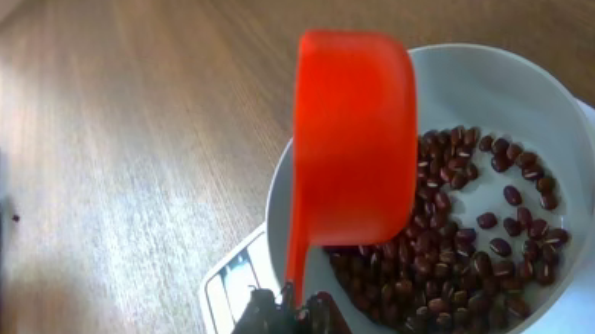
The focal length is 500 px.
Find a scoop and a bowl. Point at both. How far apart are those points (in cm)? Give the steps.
Scoop: pixel (354, 133), depth ≈ 9.5 cm
Bowl: pixel (485, 90), depth ≈ 19.7 cm
Difference in the image plane ≈ 6.6 cm
Depth difference = 19.7 − 9.5 = 10.2 cm
Total distance = √(difference in the image plane² + depth difference²) = √(6.6² + 10.2²) = 12.1 cm
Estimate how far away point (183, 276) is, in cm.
33.0
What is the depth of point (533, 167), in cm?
19.4
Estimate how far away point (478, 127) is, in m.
0.214
